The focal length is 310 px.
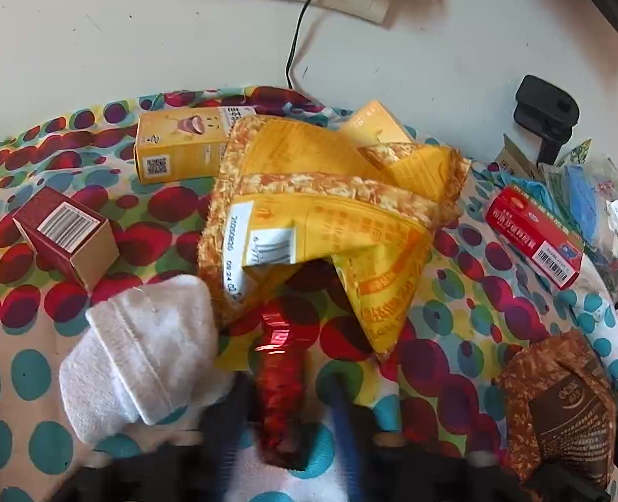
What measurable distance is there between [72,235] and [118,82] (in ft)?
0.583

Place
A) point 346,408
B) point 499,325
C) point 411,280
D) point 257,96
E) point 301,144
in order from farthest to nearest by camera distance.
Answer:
1. point 257,96
2. point 499,325
3. point 301,144
4. point 411,280
5. point 346,408

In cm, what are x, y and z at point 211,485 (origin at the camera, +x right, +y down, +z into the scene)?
(-2.3, 5.5, 5.5)

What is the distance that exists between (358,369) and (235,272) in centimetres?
7.5

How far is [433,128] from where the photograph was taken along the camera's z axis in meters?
0.334

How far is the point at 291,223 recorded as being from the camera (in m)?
0.104

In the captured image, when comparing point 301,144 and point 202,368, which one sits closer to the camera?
point 202,368

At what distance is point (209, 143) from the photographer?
0.582 ft

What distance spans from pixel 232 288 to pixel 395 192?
0.071 metres

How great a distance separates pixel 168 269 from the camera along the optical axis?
146 millimetres

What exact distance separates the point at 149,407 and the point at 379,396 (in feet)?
0.331

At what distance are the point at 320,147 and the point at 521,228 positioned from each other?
22.1 centimetres

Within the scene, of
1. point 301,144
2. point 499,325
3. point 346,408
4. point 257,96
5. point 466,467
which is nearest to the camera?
point 466,467

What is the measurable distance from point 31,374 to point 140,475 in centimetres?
9.1

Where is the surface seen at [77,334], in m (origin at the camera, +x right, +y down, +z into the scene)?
(-0.109, 0.035, 0.111)

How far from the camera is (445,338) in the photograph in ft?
0.554

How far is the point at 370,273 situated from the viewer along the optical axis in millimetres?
109

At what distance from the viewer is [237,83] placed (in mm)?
246

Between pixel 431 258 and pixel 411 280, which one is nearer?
pixel 411 280

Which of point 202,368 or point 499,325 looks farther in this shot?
point 499,325

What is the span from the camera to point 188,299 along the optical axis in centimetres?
10.7

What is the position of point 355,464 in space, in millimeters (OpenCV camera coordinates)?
(13, 53, 64)

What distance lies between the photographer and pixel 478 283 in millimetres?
208
